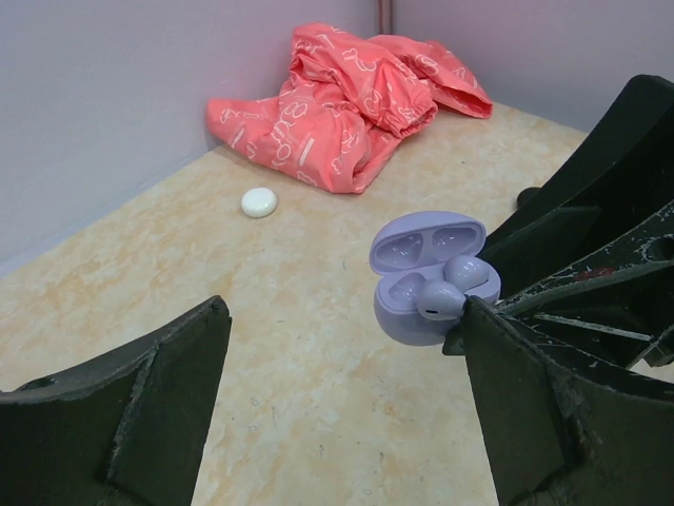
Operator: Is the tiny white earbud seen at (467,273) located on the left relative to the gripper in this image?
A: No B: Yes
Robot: A: No
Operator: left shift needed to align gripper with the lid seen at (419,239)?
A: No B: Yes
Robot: A: No
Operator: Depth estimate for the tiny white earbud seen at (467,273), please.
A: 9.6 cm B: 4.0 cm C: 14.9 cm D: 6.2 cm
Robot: C: 14.9 cm
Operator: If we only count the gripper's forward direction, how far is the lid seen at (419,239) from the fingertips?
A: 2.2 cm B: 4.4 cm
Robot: A: 2.2 cm
